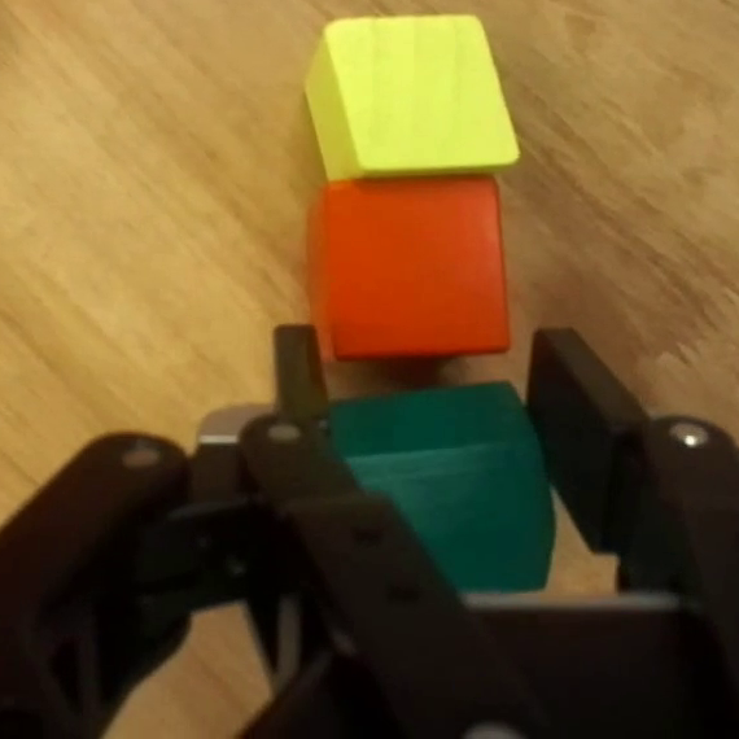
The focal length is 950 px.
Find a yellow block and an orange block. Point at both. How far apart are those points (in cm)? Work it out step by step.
Yellow block: at (422, 96), depth ≈ 16.9 cm
Orange block: at (412, 266), depth ≈ 17.1 cm
Difference across the image ≈ 3.0 cm
Depth difference = 17.1 - 16.9 = 0.2 cm
Straight-line distance = √(difference across the image² + depth difference²) = √(3.0² + 0.2²) = 3.0 cm
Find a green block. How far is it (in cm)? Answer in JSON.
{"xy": [457, 493], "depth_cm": 15.8}
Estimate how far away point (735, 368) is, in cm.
20.2
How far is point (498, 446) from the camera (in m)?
0.16
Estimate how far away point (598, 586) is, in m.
0.20
